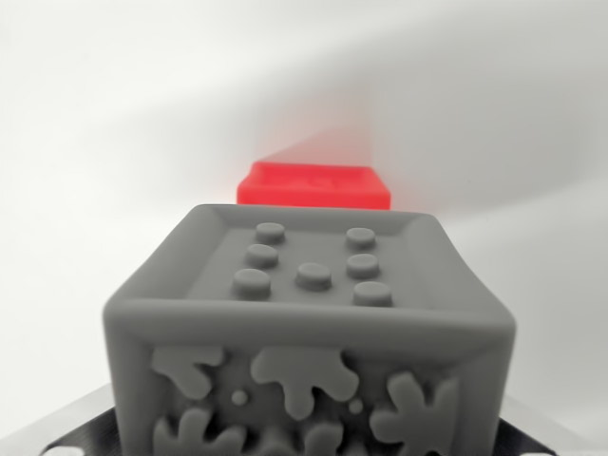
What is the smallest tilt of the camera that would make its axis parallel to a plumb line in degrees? 17
